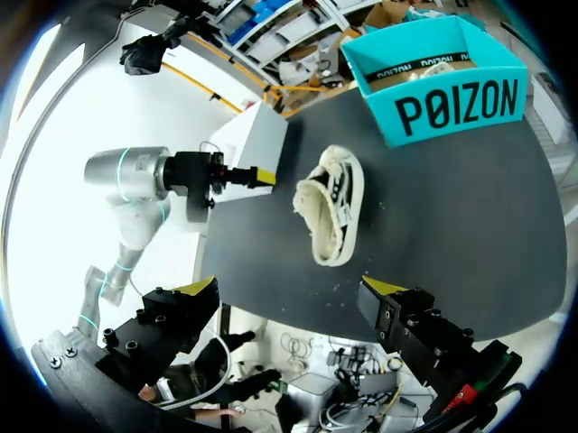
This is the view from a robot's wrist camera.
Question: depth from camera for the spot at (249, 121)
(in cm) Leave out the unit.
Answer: 67.9

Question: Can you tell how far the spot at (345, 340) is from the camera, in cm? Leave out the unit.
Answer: 82.9

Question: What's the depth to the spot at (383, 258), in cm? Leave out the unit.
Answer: 31.3

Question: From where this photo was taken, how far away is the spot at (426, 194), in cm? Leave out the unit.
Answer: 28.8

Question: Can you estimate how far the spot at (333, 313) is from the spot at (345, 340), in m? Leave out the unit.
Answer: 0.717

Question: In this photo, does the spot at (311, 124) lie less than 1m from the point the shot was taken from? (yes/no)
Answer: yes

